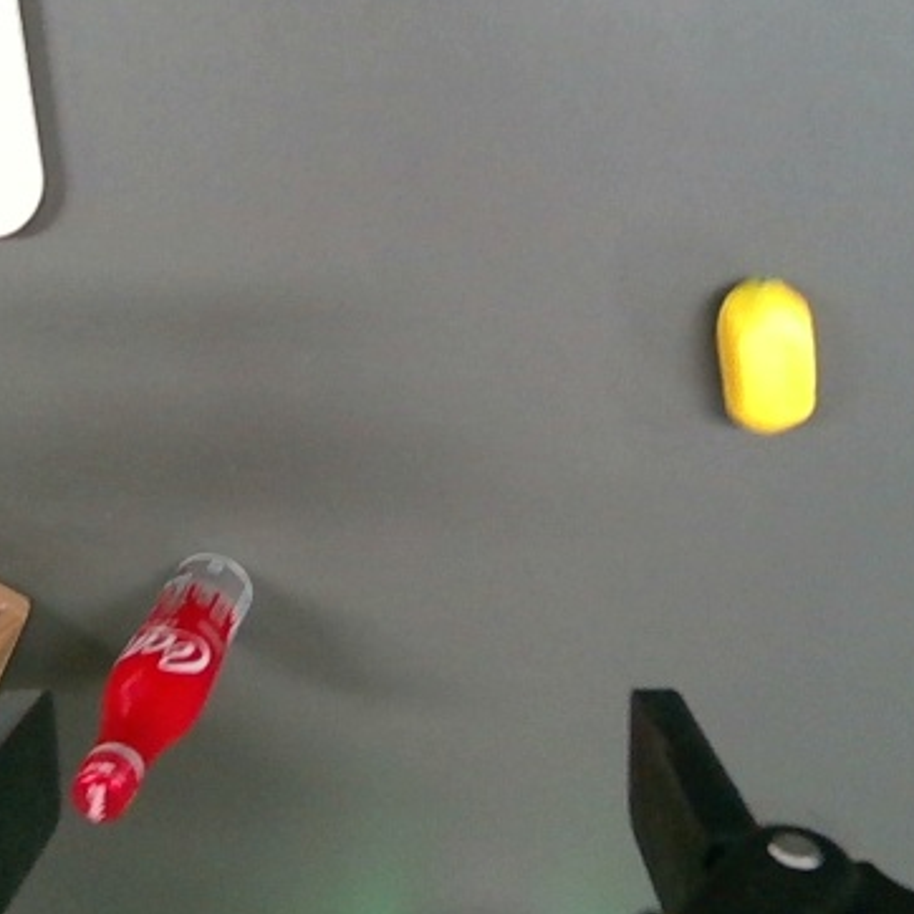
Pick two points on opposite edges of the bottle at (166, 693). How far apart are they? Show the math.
Actual span ~ 5.1 cm
Endpoints: (113, 667), (201, 711)
Span in pixels = sqrt((201 - 113)**2 + (711 - 667)**2) = 98 px
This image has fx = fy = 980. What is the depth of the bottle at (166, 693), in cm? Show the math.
Distance = focal length * actual span / span in pixels = 980 * 5.1 / 98 = 51.0 cm
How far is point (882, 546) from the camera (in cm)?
56.4
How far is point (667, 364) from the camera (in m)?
0.542
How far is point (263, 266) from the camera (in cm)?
54.6
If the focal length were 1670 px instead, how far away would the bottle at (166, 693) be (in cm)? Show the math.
Distance = focal length * actual span / span in pixels = 1670 * 5.1 / 98 = 86.9 cm
